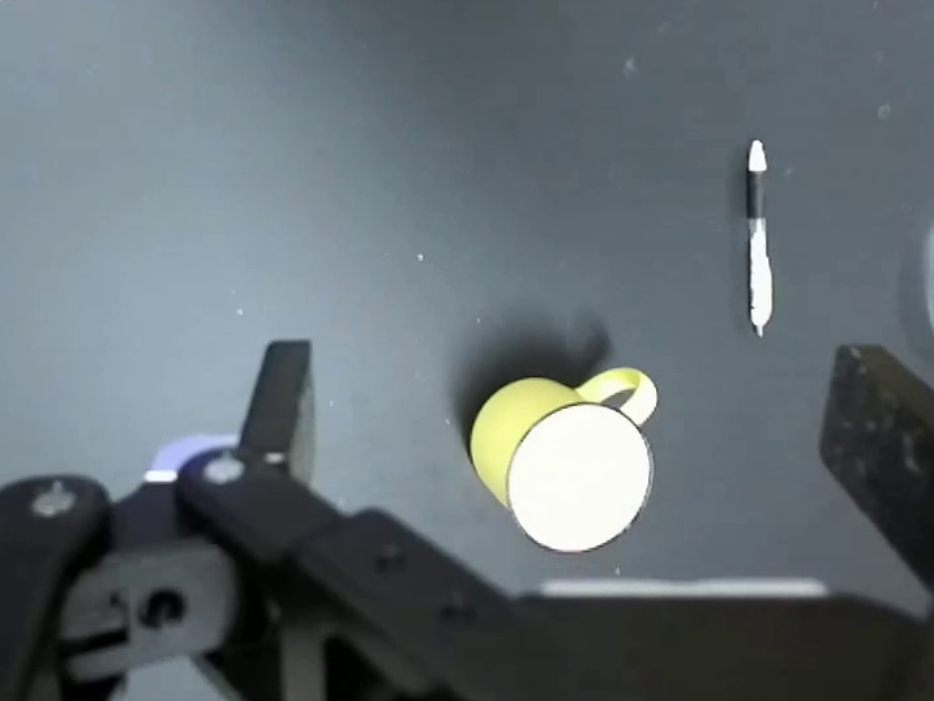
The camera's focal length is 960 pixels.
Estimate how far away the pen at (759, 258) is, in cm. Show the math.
Real size ≈ 14.1 cm
Edge pixels: (756, 140), (762, 334)
Apparent size = √((762 - 756)² + (334 - 140)²) = 194 px
Distance = focal length · real size / apparent size = 960 · 14.1 / 194 = 69.8 cm
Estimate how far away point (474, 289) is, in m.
0.637
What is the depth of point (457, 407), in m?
0.645
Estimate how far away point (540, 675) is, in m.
0.074
